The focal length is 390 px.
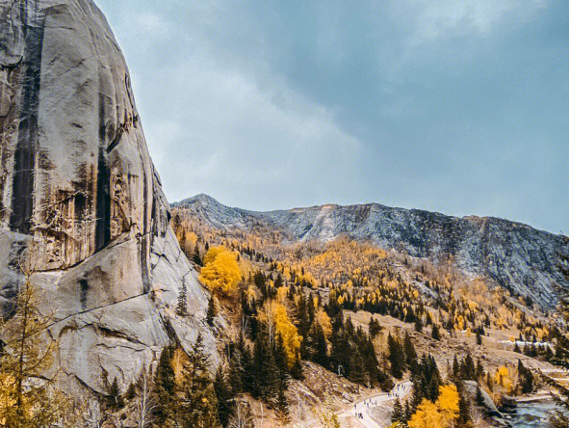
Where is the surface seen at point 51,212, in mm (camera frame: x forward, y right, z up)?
(41578, -27558, 250)

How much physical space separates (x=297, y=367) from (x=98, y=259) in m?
31.1

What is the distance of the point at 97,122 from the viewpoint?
48.1 meters

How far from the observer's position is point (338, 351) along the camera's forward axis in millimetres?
66802

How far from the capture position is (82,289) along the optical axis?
136 feet

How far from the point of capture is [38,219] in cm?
4061

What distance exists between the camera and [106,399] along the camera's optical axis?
36683mm

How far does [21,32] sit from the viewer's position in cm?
4898

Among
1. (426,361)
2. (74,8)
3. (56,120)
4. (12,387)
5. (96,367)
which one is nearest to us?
(12,387)

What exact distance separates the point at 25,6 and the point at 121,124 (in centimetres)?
2109

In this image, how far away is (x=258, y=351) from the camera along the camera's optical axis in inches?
1869

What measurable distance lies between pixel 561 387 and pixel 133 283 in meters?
42.1

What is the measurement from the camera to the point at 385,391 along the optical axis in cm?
6663

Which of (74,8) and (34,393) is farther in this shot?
(74,8)

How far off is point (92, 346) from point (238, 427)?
18.5 meters

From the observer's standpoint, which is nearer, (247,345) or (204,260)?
(247,345)

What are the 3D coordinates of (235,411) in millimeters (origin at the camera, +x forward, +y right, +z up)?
(37771, -5225, -20014)

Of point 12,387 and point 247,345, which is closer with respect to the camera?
point 12,387

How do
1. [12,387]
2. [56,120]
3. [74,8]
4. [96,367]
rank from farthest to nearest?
[74,8] > [56,120] > [96,367] > [12,387]

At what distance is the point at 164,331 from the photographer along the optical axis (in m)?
46.3

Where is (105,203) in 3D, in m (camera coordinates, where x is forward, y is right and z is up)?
(46.39, -22.95, 1.27)

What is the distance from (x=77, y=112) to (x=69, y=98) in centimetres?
211

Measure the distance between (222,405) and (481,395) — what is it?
47312 mm
